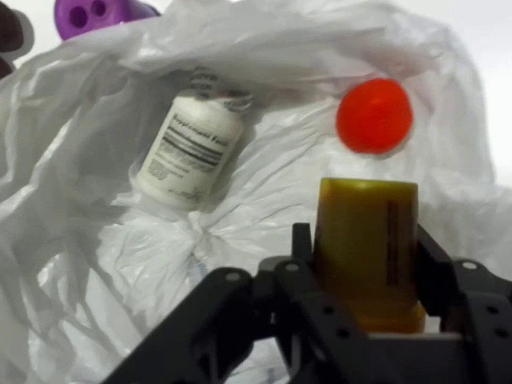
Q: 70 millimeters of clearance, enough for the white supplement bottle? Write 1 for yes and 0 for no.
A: 1
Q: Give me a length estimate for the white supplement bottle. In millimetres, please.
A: 69 millimeters
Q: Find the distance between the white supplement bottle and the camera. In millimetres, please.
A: 227 millimeters
